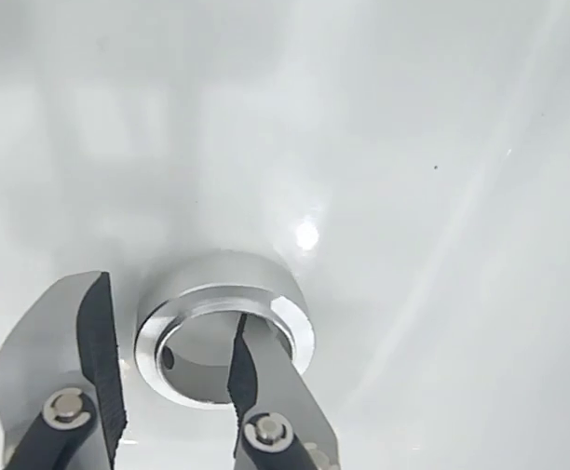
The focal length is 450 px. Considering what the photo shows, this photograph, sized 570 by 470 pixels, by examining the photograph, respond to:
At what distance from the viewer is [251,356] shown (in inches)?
4.26

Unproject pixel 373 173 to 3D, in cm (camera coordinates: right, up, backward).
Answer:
(2.0, 1.4, -11.7)

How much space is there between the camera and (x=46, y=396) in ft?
0.266

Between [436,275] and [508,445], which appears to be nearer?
[436,275]

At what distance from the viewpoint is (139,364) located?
11.6 centimetres

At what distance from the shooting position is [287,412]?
9.4cm

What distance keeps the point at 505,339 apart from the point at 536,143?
66 millimetres

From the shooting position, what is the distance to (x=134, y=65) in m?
0.092

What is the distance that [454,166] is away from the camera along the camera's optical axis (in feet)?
0.396

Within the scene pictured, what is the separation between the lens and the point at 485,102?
0.375ft

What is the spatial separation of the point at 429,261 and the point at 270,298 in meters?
0.047

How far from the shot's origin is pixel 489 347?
159 mm

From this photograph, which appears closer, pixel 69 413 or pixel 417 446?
pixel 69 413

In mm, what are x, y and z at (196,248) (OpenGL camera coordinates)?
(-22, -3, -116)

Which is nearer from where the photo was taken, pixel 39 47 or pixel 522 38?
pixel 39 47

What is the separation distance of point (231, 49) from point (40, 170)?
0.159ft

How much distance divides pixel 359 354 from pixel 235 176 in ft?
0.245

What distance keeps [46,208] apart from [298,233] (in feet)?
0.209

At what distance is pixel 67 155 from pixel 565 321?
0.156m

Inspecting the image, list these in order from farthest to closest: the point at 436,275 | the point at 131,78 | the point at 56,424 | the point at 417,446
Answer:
the point at 417,446 → the point at 436,275 → the point at 131,78 → the point at 56,424

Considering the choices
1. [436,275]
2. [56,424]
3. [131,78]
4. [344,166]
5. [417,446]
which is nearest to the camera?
[56,424]

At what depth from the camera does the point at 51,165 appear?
0.096 metres

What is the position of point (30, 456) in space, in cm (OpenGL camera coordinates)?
(-4.3, -3.8, -6.5)
